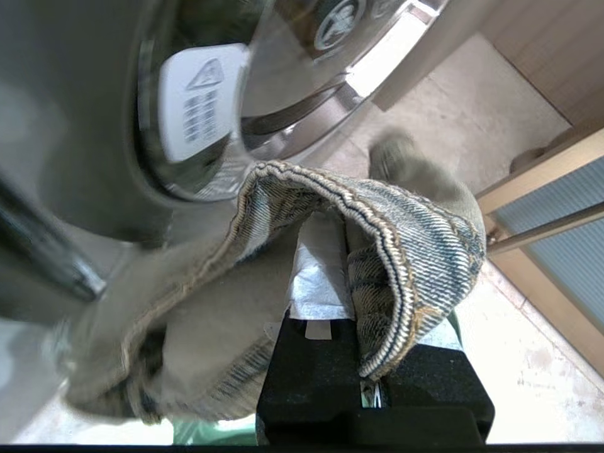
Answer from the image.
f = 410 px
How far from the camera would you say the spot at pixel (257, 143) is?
Its depth is about 50.1 cm.
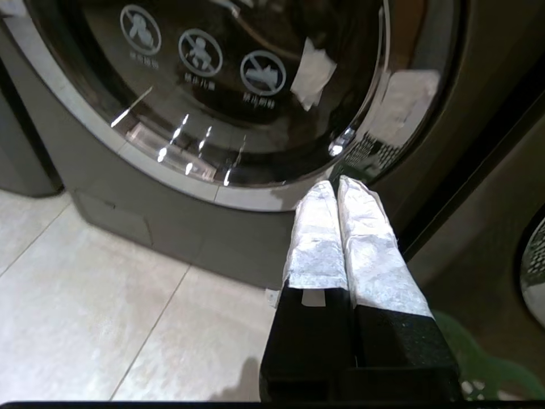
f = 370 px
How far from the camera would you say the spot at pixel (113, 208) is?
Its depth is about 80.2 cm.
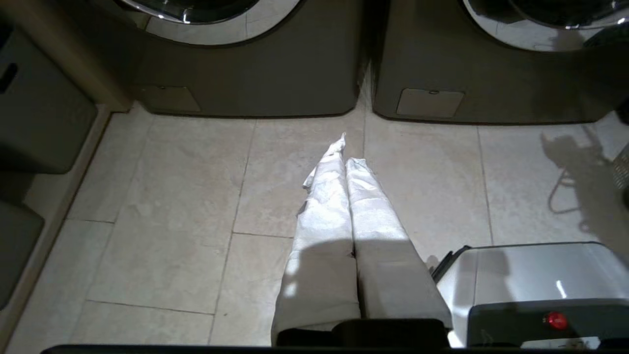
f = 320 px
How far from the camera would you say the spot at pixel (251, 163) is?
Its depth is about 97.2 cm.
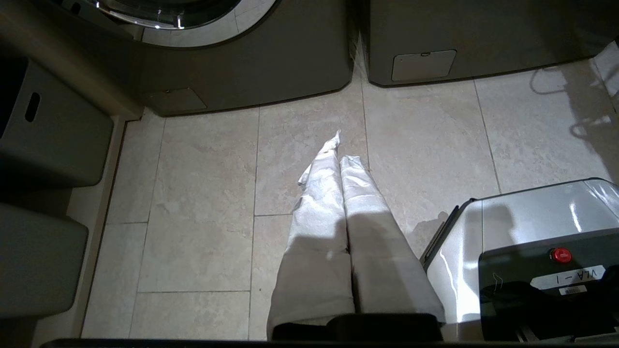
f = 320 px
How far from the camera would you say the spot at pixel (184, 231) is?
Its depth is about 96.9 cm.
